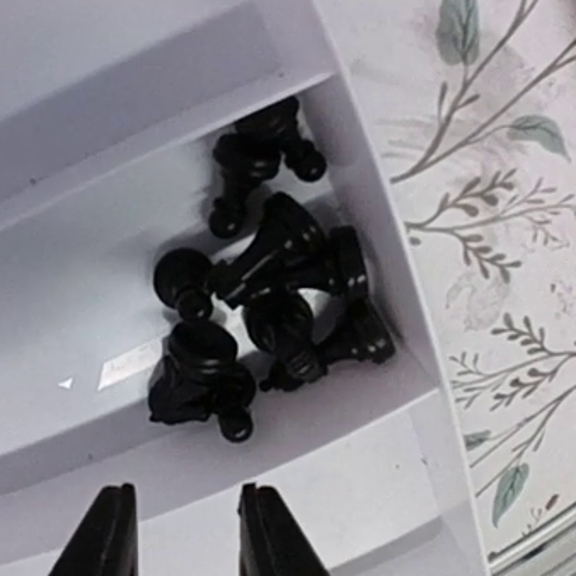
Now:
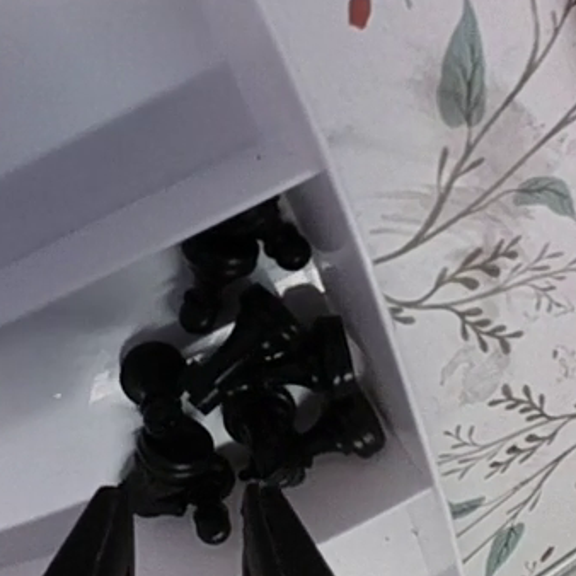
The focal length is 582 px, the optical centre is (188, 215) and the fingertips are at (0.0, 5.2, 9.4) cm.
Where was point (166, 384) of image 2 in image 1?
[196, 277]
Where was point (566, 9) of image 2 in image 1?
out of view
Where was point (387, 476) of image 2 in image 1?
[398, 384]
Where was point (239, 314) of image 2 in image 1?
[262, 220]
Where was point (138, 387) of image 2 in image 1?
[170, 285]
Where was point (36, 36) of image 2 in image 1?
out of view
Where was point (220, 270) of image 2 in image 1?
[247, 171]
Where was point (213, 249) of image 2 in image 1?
[242, 150]
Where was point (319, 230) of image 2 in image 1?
[334, 145]
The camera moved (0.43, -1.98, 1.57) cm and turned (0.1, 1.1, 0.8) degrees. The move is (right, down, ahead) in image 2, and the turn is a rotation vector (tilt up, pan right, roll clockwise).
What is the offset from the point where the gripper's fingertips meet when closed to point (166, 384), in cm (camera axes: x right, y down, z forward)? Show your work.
In image 1: (196, 277)
Lens distortion: small
Corrected for the turn = (196, 277) rotated by (-0.1, -1.1, -0.8) degrees = (186, 278)
Parallax in y = 278 - 384 = -106 px
Pixels from centre = 278 - 215 = 63 px
Depth = (focal length * move down - pixels from centre * move ahead) / parallax = (582 * (-1.98) - 63 * 1.57) / (-106) = (-1152.36 - 98.91) / (-106) = -1251.27 / (-106) = 11.8 cm
Right of the camera = (x - centre x) * depth / focal length = (166 - 188) * 11.8 / 582 = -0.4 cm
Down from the camera = (y - centre y) * depth / focal length = (384 - 215) * 11.8 / 582 = 3.4 cm
From the fingertips = (right, down, depth) - fingertips = (-0.4, 3.4, 11.8) - (0.0, 5.2, 9.4) = (-0.4, -1.8, 2.4) cm
Would closing now pinch that exact spot? no
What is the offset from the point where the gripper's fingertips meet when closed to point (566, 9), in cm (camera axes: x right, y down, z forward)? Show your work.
In image 1: out of view, so can't triangulate
Depth by eye ≈ 12.1 cm
Right of the camera ≈ 9.7 cm
Down from the camera ≈ -5.3 cm
From the fingertips = (right, down, depth) - fingertips = (9.7, -5.3, 12.1) - (0.0, 5.2, 9.4) = (9.7, -10.5, 2.7) cm
Would closing now pinch that exact spot? no
